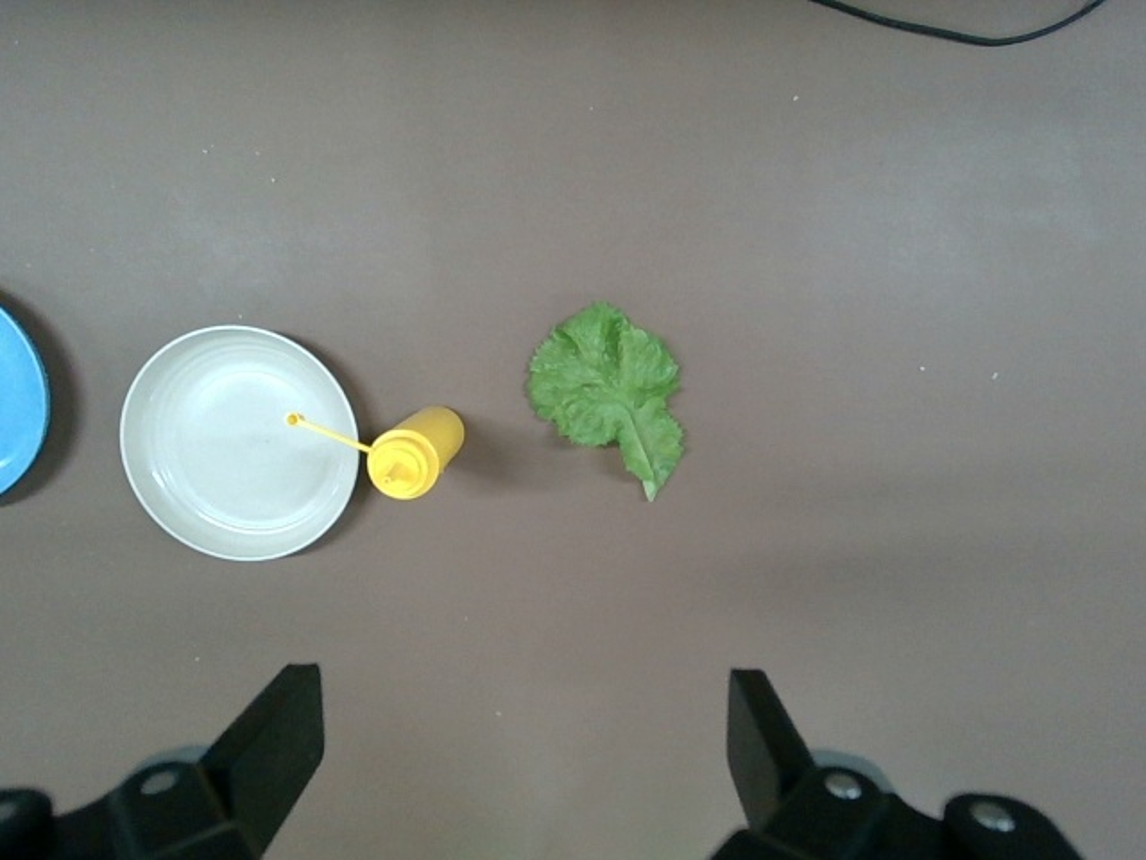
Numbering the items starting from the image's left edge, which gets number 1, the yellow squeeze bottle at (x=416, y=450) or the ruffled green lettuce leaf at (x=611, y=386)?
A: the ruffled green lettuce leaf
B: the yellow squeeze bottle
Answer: B
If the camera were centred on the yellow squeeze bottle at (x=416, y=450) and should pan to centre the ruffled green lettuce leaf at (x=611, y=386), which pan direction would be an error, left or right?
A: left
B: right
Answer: A
